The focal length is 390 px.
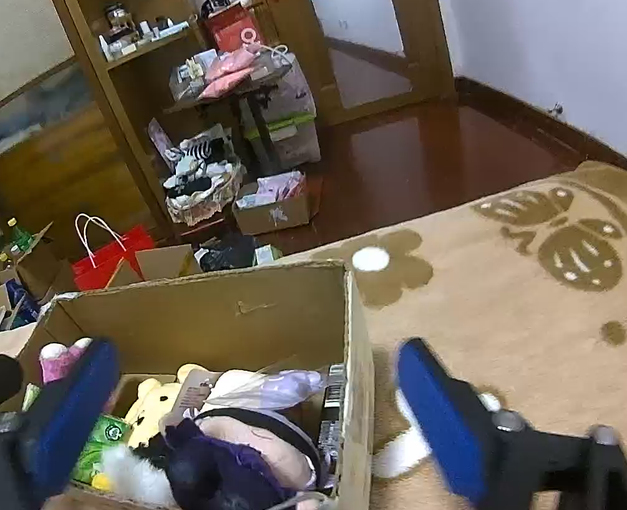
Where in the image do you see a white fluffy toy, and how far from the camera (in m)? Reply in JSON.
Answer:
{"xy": [135, 475], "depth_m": 0.173}

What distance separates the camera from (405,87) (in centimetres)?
188.7

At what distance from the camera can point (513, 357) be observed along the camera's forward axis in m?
0.245

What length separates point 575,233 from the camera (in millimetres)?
314

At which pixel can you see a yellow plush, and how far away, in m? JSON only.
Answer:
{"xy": [150, 409], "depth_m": 0.241}

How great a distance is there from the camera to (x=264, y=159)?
146.2 centimetres

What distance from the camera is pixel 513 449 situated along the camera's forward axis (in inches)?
2.64

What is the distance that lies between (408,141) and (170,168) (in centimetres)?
102.6

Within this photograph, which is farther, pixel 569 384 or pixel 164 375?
pixel 164 375

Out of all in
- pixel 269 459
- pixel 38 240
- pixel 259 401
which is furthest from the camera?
pixel 38 240

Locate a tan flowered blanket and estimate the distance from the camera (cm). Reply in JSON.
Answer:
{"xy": [540, 322], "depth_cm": 25.8}

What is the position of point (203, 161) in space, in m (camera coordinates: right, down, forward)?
(-0.368, -0.316, 1.241)

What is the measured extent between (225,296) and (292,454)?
12.4cm

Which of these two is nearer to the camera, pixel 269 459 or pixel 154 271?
pixel 269 459

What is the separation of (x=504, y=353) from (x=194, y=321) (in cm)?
22.7

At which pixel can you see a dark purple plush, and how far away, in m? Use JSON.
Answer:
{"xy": [222, 472], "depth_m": 0.108}

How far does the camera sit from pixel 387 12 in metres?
1.624

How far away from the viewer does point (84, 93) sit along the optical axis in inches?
42.80

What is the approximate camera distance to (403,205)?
4.203 ft

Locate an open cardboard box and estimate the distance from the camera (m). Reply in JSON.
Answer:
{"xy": [209, 309], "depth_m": 0.254}

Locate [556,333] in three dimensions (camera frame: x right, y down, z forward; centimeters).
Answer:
(18.6, 6.0, 24.5)

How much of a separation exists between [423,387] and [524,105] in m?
1.728
